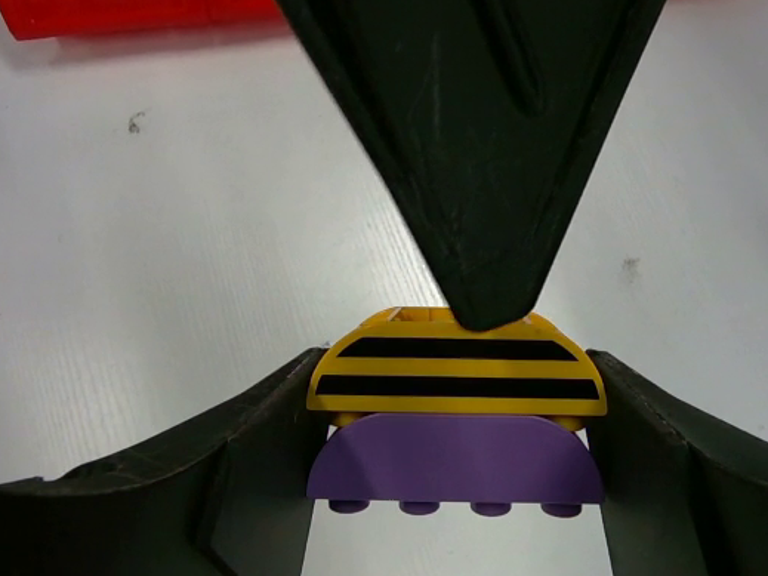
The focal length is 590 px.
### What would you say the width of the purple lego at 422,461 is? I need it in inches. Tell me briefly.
Measured across, the purple lego at 422,461 comes to 0.7 in.

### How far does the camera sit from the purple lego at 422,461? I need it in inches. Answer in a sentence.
From where the picture was taken, the purple lego at 422,461 is about 4.8 in away.

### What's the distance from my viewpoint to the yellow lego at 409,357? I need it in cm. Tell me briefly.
The yellow lego at 409,357 sits 12.2 cm from the camera.

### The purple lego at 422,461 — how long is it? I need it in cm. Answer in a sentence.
The actual length of the purple lego at 422,461 is close to 5.8 cm.

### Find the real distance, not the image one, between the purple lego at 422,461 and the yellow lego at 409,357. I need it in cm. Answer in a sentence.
Measured in 3D, the distance from the purple lego at 422,461 to the yellow lego at 409,357 is 2.2 cm.

